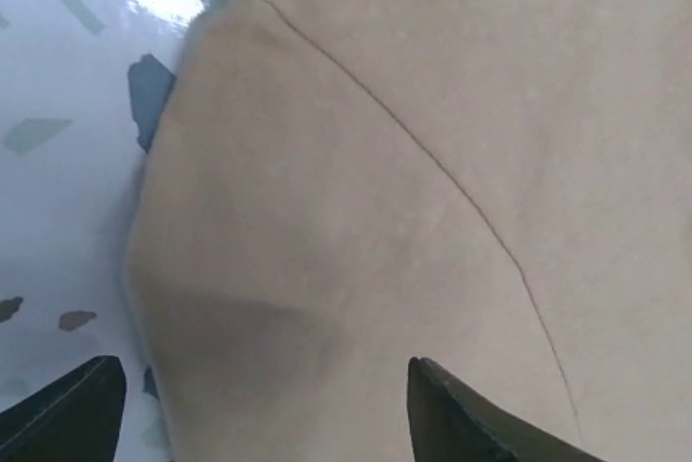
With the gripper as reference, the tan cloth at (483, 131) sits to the right.
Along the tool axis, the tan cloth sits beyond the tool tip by 6.7 cm.
